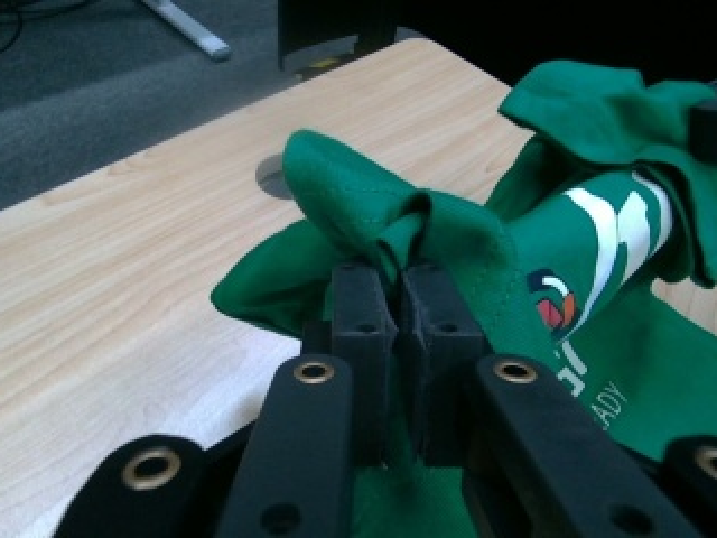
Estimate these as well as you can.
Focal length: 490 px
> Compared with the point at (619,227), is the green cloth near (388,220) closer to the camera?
Yes
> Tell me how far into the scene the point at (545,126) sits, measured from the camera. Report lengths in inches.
About 7.5 in
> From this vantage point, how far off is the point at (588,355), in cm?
About 29.3 cm
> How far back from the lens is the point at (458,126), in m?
About 0.423 m
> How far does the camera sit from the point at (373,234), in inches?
About 4.1 in
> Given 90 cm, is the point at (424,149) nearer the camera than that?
Yes
